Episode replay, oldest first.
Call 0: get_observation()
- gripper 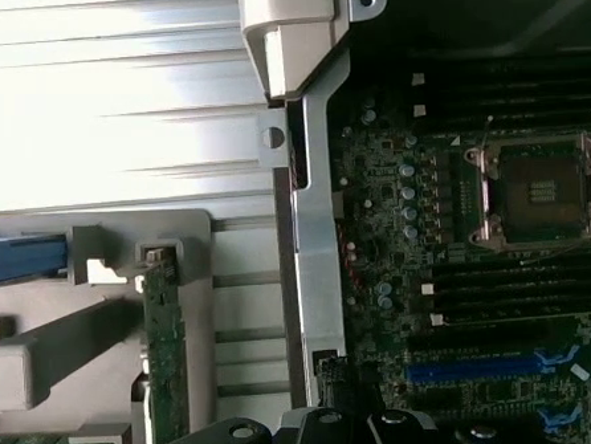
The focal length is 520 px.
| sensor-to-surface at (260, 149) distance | 8.6 inches |
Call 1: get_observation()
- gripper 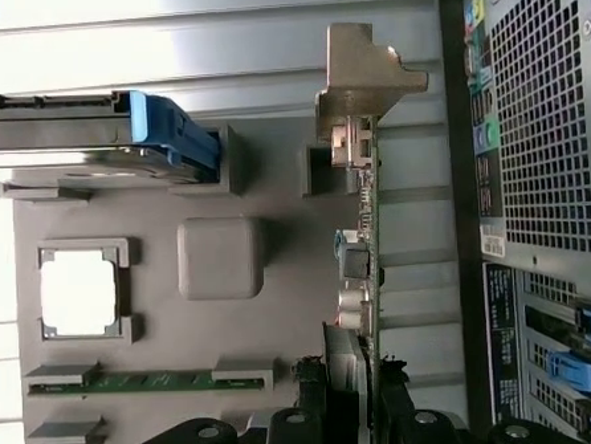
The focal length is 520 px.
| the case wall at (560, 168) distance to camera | 8.1 inches |
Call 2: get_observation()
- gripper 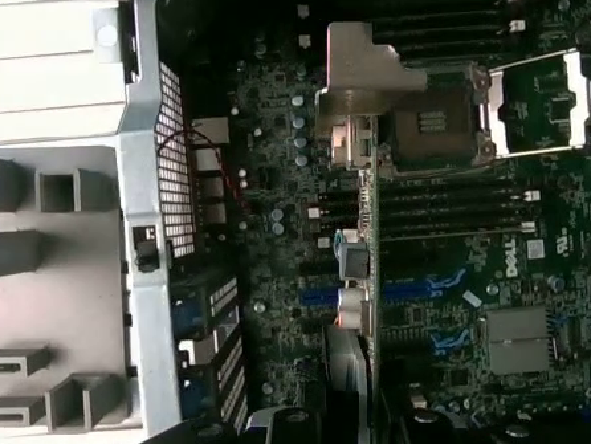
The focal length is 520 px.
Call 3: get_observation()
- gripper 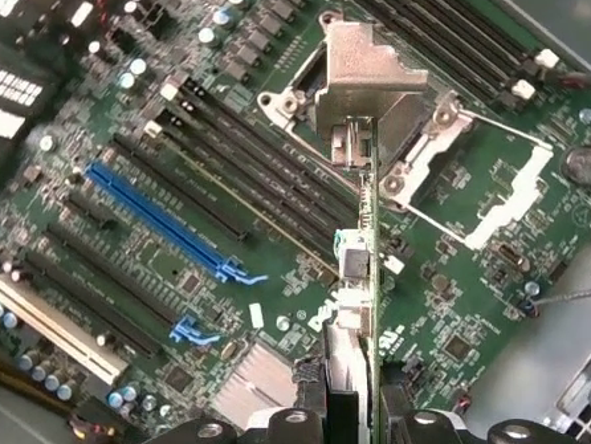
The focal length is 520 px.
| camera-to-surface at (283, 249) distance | 11.5 inches |
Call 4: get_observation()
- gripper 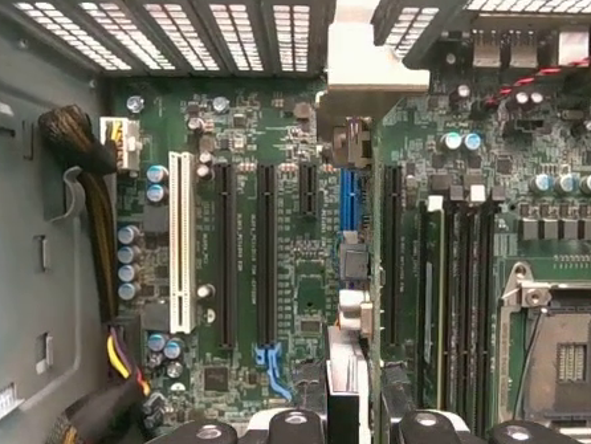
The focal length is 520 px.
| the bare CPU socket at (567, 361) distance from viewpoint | 10.2 inches |
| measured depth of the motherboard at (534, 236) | 9.9 inches |
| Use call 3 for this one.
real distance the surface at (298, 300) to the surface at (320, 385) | 6.3 inches |
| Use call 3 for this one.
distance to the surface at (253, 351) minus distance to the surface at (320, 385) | 6.0 inches |
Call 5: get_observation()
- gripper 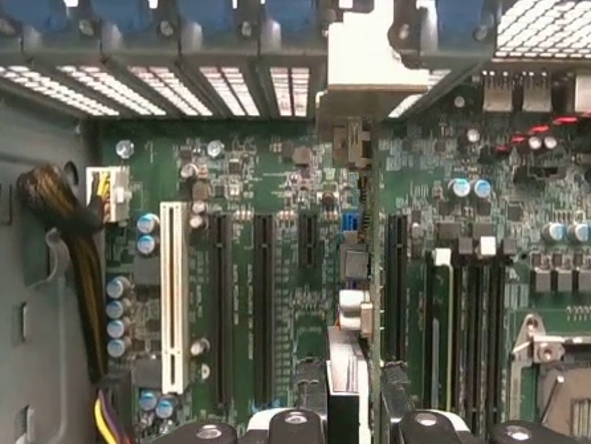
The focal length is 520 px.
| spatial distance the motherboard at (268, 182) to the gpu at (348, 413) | 5.4 inches |
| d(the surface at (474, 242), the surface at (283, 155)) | 3.8 inches |
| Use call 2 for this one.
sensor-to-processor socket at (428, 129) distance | 14.2 inches |
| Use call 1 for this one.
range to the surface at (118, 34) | 13.1 inches |
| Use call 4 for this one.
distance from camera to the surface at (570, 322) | 10.2 inches |
